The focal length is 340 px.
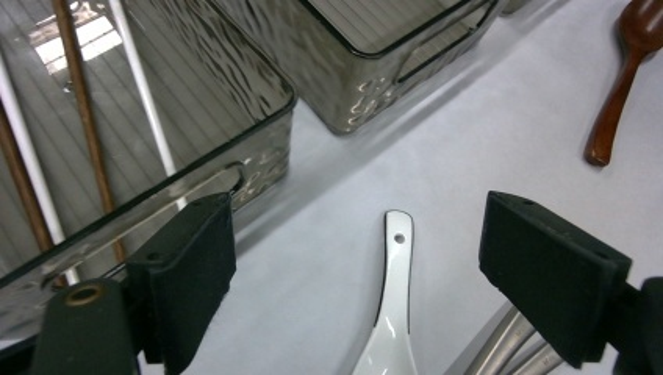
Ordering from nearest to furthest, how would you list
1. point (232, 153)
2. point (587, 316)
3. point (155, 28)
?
point (587, 316) < point (232, 153) < point (155, 28)

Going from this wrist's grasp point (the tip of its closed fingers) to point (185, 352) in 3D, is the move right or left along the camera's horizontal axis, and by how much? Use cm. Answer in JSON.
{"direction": "left", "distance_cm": 4.0}

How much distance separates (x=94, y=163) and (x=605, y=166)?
1.084 feet

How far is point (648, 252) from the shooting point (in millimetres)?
221

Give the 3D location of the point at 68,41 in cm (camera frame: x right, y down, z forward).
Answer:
(-17.0, -9.4, 21.7)

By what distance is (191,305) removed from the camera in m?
0.073

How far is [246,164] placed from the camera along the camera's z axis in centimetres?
15.3

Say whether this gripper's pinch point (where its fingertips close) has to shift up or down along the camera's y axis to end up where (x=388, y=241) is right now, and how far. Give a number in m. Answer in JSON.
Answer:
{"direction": "down", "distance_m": 0.024}

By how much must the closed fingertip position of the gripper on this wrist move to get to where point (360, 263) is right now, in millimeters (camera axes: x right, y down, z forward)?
(7, 36, 83)

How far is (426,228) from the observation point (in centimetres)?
20.8

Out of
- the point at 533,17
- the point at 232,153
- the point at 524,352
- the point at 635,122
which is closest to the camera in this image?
the point at 232,153

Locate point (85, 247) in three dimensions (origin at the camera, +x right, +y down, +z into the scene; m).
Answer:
(-0.085, 0.021, 0.116)

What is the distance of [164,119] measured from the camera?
210 mm

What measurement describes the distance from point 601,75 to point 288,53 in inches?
9.93

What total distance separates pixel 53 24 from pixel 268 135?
7.75 inches

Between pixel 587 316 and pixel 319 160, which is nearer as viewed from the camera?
pixel 587 316

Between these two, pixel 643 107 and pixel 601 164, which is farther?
pixel 643 107

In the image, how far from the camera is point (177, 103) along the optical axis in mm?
215

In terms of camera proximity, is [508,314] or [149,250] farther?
[508,314]

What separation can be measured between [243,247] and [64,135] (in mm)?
126

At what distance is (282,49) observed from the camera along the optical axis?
0.670ft

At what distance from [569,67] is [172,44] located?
11.86 inches

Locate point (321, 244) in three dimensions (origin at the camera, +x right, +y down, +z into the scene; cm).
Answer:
(-0.6, 3.3, 19.7)

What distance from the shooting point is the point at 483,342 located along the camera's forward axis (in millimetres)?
189

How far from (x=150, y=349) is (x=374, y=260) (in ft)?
0.478

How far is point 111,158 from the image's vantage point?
197 millimetres

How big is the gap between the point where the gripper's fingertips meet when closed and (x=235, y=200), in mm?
88
